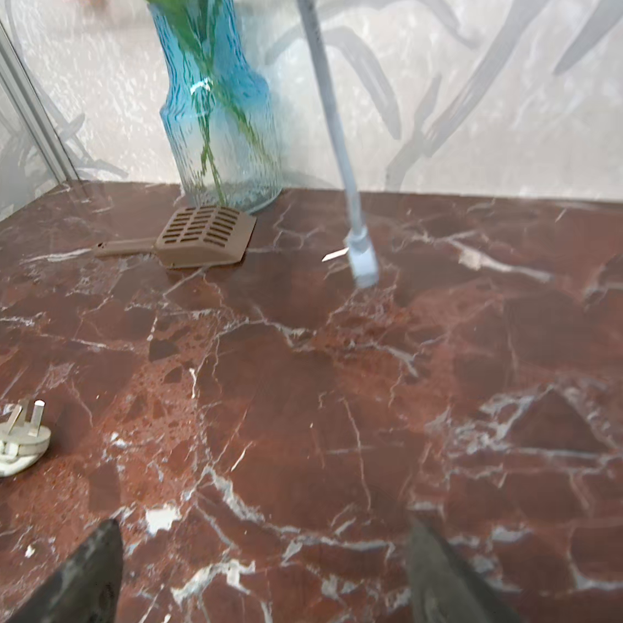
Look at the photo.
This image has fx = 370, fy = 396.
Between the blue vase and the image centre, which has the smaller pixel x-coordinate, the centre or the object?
the object
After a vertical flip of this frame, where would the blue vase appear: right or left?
left
